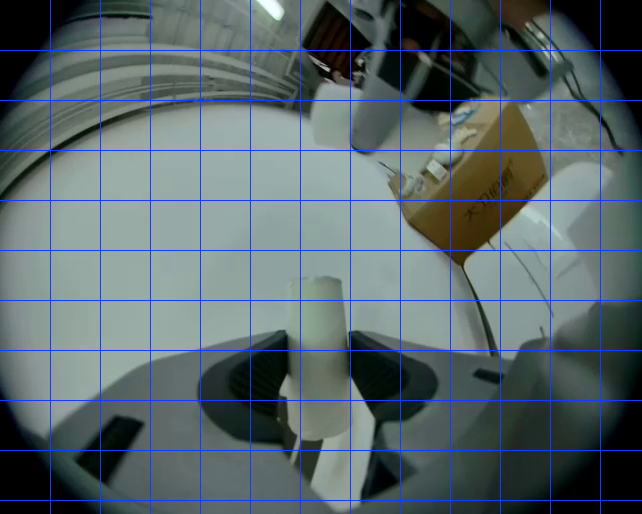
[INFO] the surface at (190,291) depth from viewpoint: 16.6 cm.
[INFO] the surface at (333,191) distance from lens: 47.7 cm.
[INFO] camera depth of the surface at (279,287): 23.0 cm.
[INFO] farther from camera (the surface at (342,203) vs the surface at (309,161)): The surface at (309,161).
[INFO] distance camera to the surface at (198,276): 18.1 cm.
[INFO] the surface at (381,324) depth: 26.2 cm.
